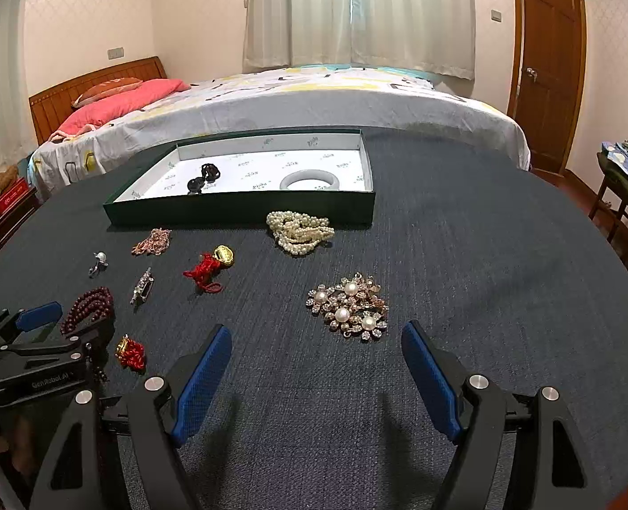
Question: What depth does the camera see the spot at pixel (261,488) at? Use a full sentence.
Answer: The image puts the spot at pixel (261,488) at a depth of 0.096 m.

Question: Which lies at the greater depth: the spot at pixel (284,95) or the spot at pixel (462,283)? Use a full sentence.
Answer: Comparing how far the spot at pixel (284,95) and the spot at pixel (462,283) are from the camera, the farther is the spot at pixel (284,95).

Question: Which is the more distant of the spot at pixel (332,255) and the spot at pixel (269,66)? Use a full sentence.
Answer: Out of the spot at pixel (332,255) and the spot at pixel (269,66), the one further from the camera is the spot at pixel (269,66).

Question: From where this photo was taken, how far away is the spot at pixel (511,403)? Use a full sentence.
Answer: Seen from the camera, the spot at pixel (511,403) lies at a depth of 0.060 m.

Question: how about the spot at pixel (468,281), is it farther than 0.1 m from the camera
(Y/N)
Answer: Y

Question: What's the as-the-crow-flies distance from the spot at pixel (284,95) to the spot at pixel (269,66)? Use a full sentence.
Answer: distance from the spot at pixel (284,95) to the spot at pixel (269,66) is roughly 1.460 m

